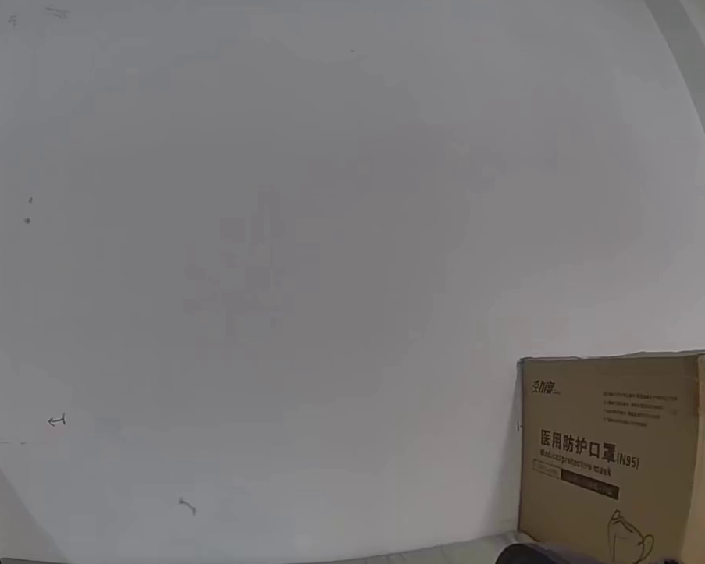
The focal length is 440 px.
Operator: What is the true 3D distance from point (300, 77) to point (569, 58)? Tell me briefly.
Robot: Straight line: 1044 mm.
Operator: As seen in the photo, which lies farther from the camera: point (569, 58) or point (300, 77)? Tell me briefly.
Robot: It would be point (569, 58).
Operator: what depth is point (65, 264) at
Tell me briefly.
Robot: The depth is 972 mm.
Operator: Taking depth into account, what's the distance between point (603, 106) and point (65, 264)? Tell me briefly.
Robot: It's about 1856 mm.
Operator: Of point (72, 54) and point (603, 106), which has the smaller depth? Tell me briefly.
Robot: Looks like point (72, 54).
